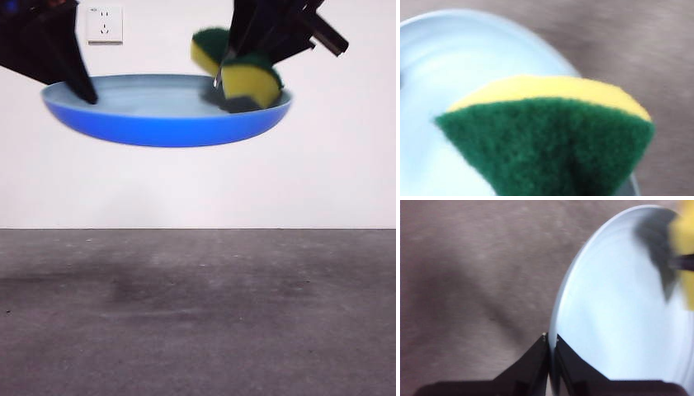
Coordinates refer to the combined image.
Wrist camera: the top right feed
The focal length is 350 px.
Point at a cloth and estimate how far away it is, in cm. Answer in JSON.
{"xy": [549, 156], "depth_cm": 8.9}
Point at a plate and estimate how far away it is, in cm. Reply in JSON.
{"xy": [406, 180], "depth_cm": 21.9}
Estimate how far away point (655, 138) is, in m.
0.333
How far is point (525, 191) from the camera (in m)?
0.090
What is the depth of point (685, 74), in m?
0.348
